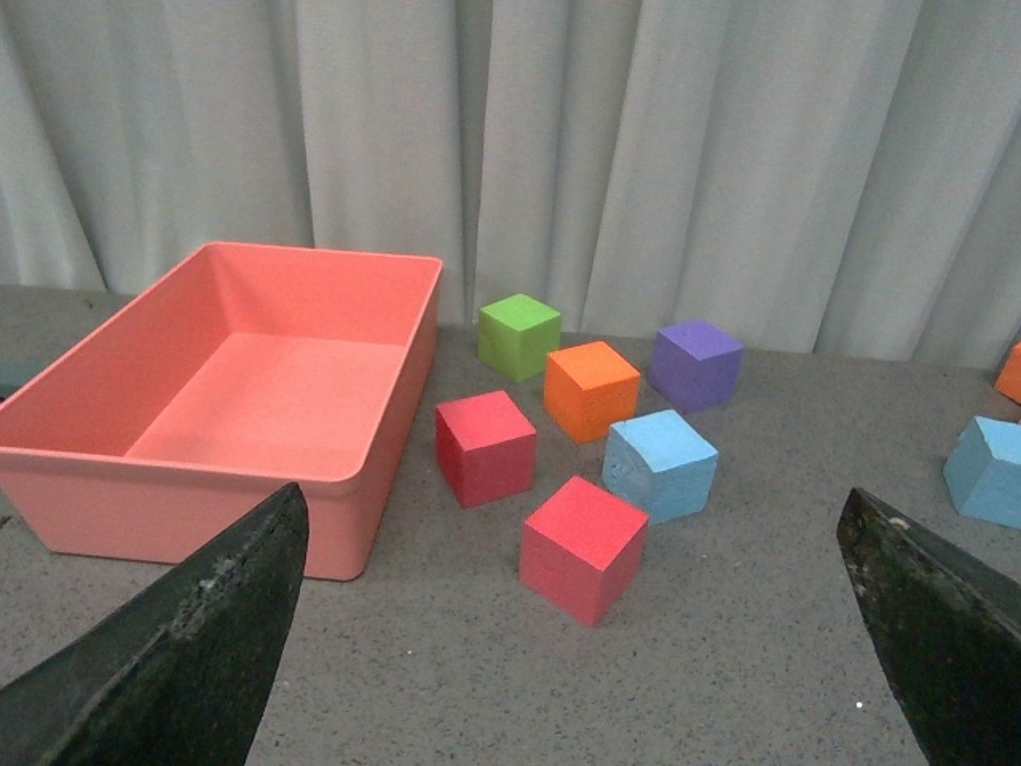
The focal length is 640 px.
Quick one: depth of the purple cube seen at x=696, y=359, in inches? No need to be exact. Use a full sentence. The z-distance from the camera to the purple cube seen at x=696, y=359 is 23 inches.
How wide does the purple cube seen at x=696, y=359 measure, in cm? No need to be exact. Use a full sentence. Side to side, the width of the purple cube seen at x=696, y=359 is about 8 centimetres.
